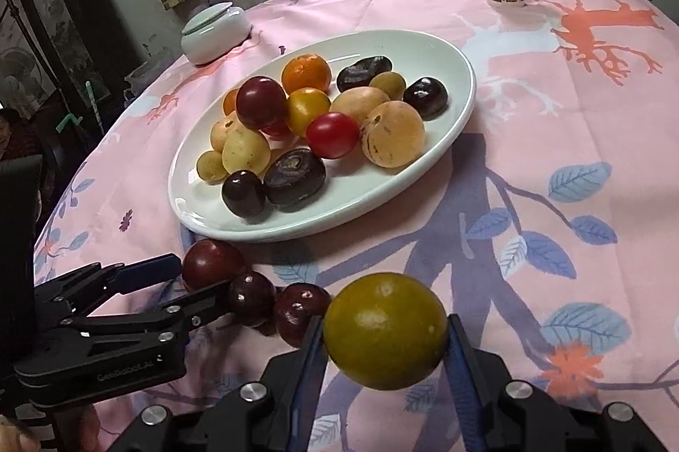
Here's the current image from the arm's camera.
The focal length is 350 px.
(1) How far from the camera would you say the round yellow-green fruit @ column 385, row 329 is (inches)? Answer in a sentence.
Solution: From where the picture was taken, the round yellow-green fruit @ column 385, row 329 is about 3.8 in away.
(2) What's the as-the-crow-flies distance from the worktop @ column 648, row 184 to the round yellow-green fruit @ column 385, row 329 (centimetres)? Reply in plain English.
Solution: Straight-line distance, the worktop @ column 648, row 184 to the round yellow-green fruit @ column 385, row 329: 17.8 cm.
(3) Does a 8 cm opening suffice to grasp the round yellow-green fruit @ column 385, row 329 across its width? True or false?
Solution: True
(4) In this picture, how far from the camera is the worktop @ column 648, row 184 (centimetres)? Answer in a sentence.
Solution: The camera sees the worktop @ column 648, row 184 at a depth of 16.3 cm.
